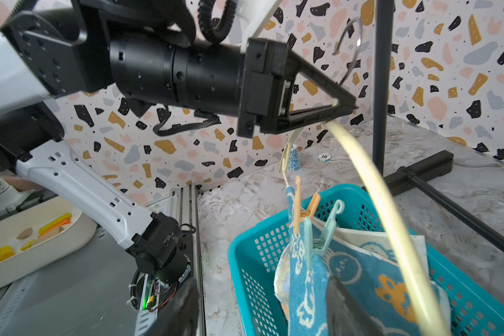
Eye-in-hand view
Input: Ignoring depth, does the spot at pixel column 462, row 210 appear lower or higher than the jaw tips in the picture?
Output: higher
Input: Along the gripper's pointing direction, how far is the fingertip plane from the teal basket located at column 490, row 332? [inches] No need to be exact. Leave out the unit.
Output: 3
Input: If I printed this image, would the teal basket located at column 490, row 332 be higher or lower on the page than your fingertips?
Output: lower
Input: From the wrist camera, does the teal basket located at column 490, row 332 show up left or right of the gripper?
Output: right
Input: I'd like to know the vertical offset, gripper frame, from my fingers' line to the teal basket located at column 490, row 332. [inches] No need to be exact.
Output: down 6
